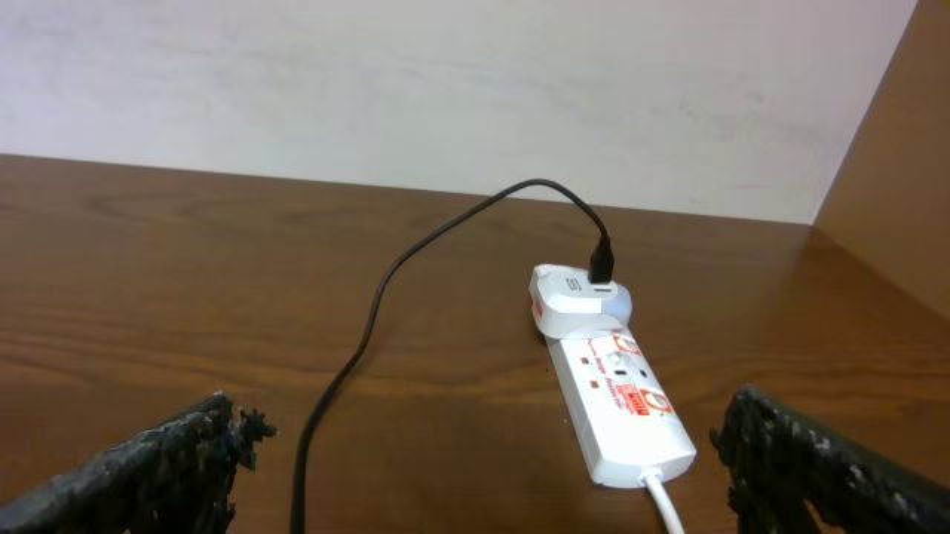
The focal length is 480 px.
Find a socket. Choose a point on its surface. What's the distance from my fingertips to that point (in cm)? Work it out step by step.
Where the fingertips would meet: at (469, 441), depth ≈ 9.5 cm
Socket: at (624, 398), depth ≈ 30.2 cm
Forward = object depth − fingertip depth = 30.2 − 9.5 = 20.7 cm
Right of the fingertips ≈ 9.7 cm
Down from the fingertips ≈ 4.9 cm
Straight-line distance = √(forward² + right² + down²) = √(20.7² + 9.7² + 4.9²) = 23.4 cm
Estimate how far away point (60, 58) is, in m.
0.516
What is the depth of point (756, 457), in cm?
8.4
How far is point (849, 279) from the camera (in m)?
0.539
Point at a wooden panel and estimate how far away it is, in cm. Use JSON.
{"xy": [906, 178], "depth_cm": 53.6}
